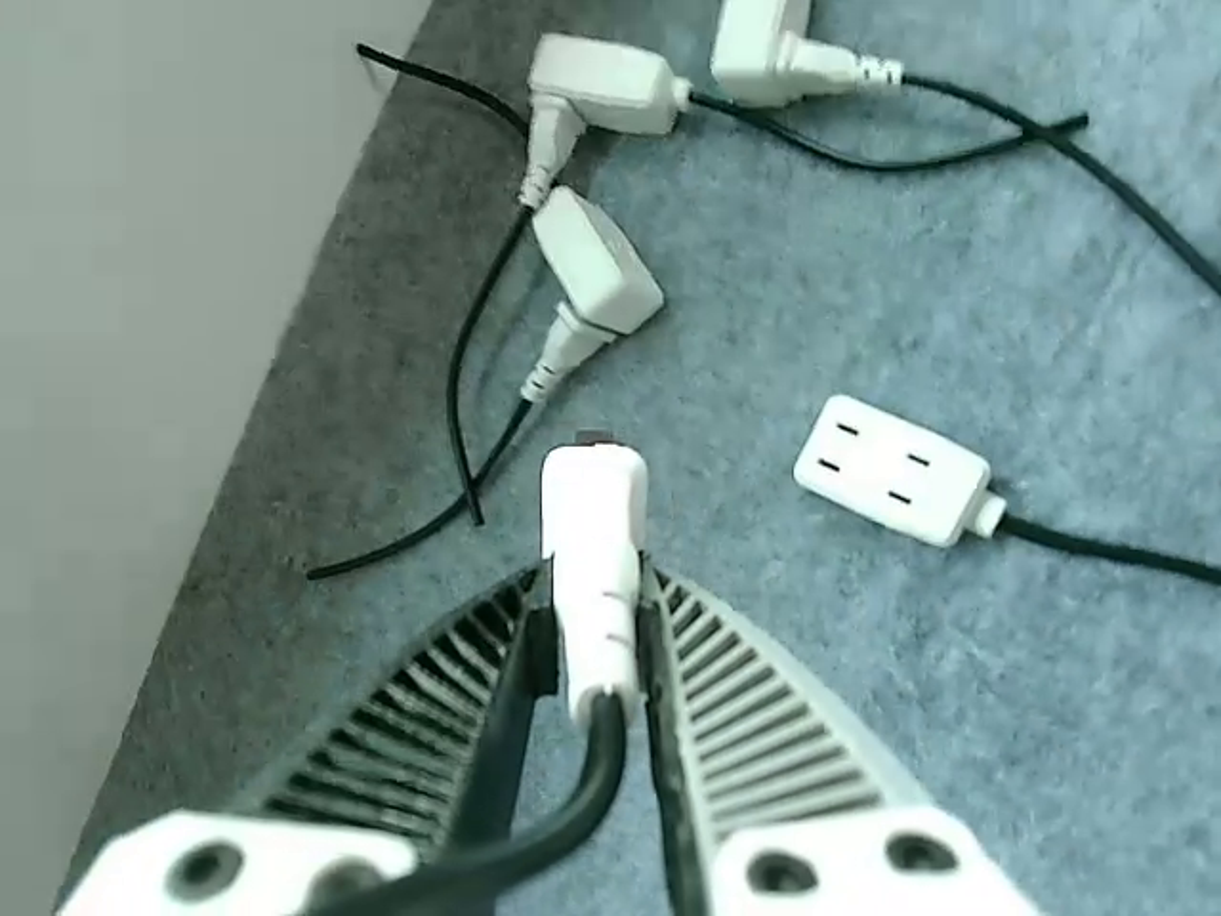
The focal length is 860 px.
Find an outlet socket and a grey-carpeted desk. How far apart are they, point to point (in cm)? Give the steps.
Outlet socket: pixel (893, 472), depth ≈ 24.5 cm
Grey-carpeted desk: pixel (1069, 728), depth ≈ 23.7 cm
Gap in the image plane ≈ 8.3 cm
Depth gap = 24.5 - 23.7 = 0.8 cm
Straight-line distance = sqrt(gap in the image plane^2 + depth gap^2) = sqrt(8.3^2 + 0.8^2) = 8.3 cm
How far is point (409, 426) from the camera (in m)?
0.350
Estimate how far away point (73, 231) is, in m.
0.298
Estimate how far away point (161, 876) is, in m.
0.070
